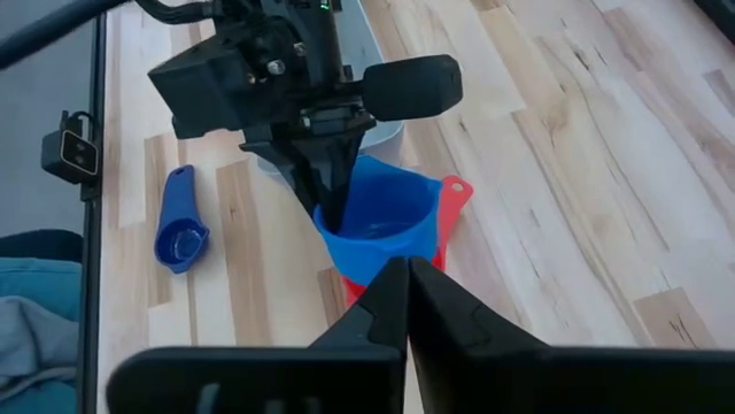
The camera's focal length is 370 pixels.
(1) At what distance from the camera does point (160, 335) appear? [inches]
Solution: 14.4in
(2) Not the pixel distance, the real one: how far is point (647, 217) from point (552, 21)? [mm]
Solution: 256mm
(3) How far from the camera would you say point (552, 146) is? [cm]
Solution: 38.3cm
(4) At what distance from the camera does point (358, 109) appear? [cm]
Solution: 21.9cm
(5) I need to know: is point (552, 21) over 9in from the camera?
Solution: yes
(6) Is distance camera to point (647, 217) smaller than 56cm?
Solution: yes
